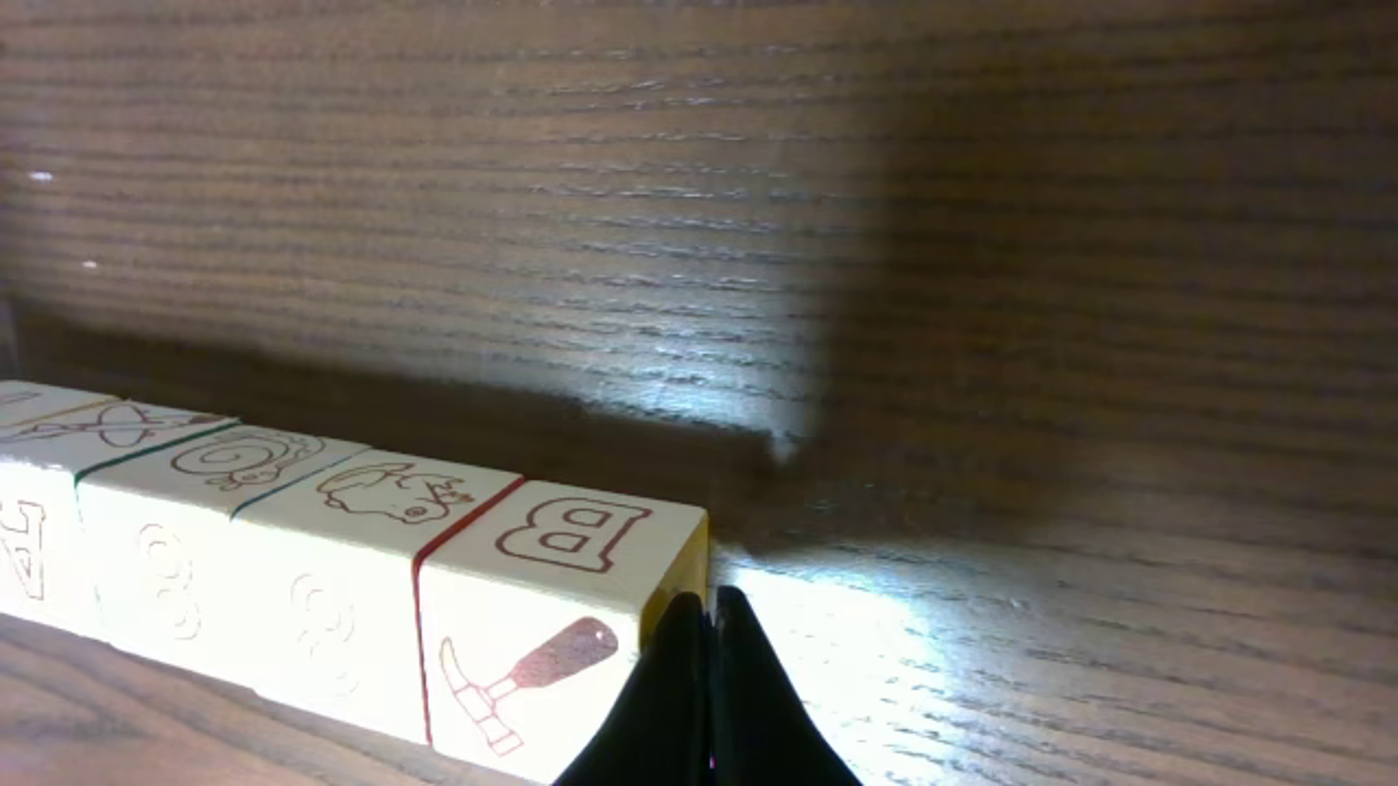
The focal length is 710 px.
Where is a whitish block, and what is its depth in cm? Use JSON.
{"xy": [341, 533], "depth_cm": 9.0}
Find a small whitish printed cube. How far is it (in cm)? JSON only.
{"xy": [551, 586], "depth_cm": 8.2}
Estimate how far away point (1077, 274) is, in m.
0.08
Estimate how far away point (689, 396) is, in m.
0.10
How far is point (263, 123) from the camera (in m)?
0.11
